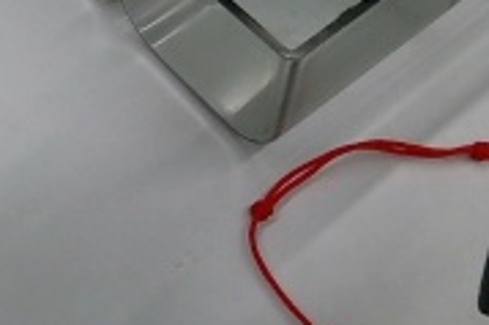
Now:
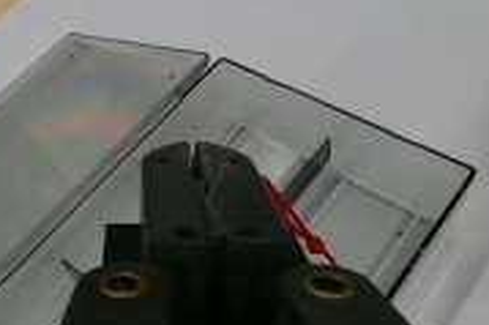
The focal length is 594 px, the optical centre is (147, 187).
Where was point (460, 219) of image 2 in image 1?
out of view
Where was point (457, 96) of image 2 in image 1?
out of view
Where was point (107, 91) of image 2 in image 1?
out of view
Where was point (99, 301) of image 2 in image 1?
on the gripper
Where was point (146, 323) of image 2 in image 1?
on the gripper
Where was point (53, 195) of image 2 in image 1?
out of view
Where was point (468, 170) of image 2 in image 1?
out of view
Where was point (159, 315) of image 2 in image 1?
on the gripper
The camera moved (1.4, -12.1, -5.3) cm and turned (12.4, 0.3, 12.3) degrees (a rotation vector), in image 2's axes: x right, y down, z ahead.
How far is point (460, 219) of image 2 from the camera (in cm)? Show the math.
Match in image 1: out of view, so can't triangulate
Estimated depth ≈ 26.4 cm
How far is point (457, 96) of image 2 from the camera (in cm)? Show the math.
Match in image 1: out of view, so can't triangulate
Estimated depth ≈ 30.2 cm
